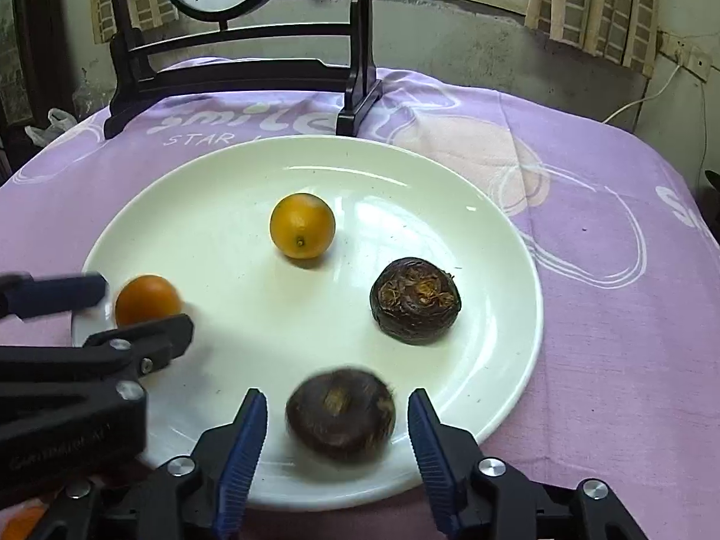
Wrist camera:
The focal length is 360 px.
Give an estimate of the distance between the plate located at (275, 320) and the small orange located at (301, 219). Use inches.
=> Around 2.2 in, point to point.
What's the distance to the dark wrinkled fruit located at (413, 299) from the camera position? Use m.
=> Depth: 0.167 m.
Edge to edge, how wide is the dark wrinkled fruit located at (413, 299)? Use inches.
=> Maybe 1.6 in.
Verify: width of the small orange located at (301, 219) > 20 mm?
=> Yes.
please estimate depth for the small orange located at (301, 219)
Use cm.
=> It's about 19.0 cm away.
